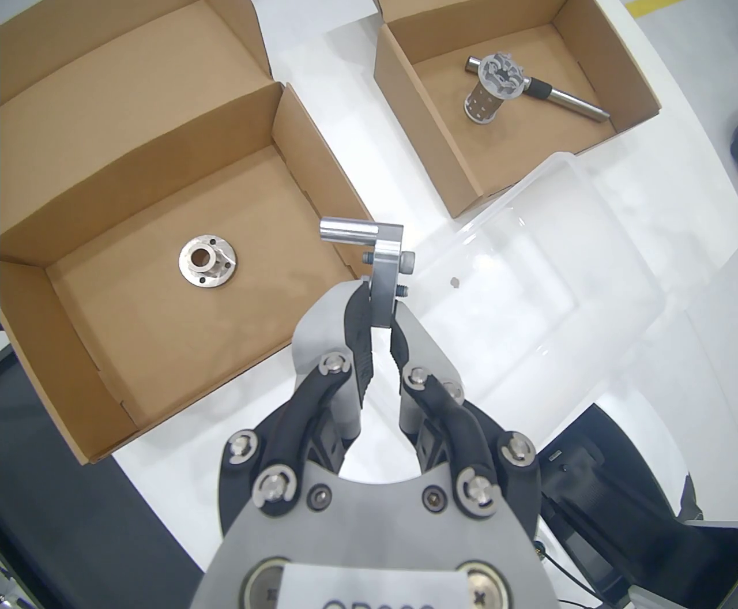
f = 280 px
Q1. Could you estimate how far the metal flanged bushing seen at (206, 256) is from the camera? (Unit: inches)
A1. Estimated at 12 in.

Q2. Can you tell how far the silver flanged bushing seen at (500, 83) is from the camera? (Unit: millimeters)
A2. Looks like 294 mm.

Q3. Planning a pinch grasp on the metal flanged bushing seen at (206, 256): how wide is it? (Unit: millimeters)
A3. About 59 mm.

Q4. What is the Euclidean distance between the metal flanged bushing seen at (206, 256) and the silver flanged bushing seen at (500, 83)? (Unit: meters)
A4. About 0.38 m.

